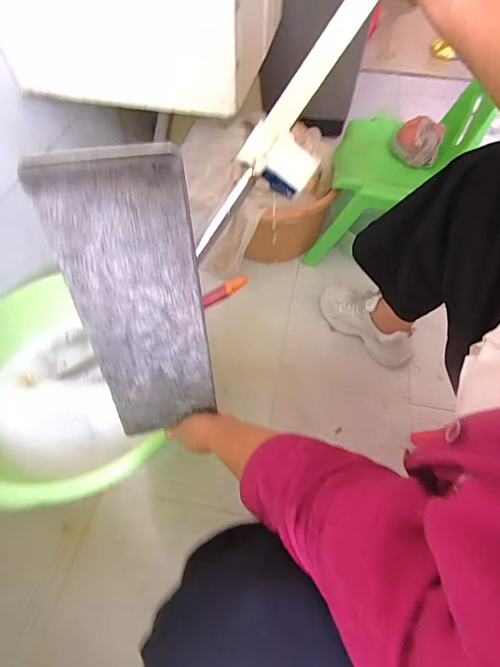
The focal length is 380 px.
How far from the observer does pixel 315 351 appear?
0.925 metres

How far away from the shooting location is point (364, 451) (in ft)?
2.566

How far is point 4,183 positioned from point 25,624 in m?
0.850

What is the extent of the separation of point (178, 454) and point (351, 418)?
38.0 cm

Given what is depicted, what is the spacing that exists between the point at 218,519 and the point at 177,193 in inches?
22.53

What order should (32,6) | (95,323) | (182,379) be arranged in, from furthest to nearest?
(32,6) > (182,379) > (95,323)

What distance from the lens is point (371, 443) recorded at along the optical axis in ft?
2.607

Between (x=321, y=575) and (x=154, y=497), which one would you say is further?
(x=154, y=497)

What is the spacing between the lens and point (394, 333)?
2.724 ft

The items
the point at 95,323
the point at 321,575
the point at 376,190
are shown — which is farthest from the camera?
the point at 376,190

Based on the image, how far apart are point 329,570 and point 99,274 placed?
0.352m

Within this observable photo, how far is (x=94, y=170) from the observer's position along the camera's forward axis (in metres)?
0.344

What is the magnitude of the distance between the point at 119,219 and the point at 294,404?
58.4cm

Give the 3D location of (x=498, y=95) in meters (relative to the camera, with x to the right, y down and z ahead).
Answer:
(0.252, -0.242, 0.382)

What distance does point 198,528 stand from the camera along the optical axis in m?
0.667

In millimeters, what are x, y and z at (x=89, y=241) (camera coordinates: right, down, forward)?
(-166, -96, 388)

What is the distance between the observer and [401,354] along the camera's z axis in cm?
83.2

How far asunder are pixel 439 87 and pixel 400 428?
1612 mm

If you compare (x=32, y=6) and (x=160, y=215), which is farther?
(x=32, y=6)

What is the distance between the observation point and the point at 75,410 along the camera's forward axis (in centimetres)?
72.1

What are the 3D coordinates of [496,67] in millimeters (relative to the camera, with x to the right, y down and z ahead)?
(239, -258, 365)

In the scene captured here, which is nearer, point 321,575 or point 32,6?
point 321,575

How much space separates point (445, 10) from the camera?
14.33 inches
